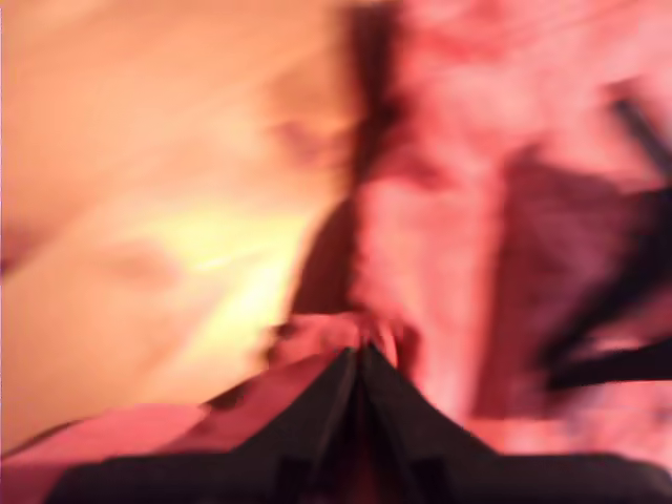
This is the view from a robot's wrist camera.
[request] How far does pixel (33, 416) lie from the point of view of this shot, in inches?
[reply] The distance from the camera to pixel (33, 416) is 4.7 inches.
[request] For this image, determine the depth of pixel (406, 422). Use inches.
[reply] The camera sees pixel (406, 422) at a depth of 3.5 inches.
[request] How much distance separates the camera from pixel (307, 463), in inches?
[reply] The range from the camera to pixel (307, 463) is 2.8 inches.
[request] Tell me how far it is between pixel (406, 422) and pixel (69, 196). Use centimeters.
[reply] Measured point to point, pixel (406, 422) and pixel (69, 196) are 10.8 centimeters apart.
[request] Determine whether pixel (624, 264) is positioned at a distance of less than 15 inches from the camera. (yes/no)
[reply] yes
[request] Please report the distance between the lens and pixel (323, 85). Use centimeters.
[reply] The estimated depth of pixel (323, 85) from the camera is 17.3 centimeters.
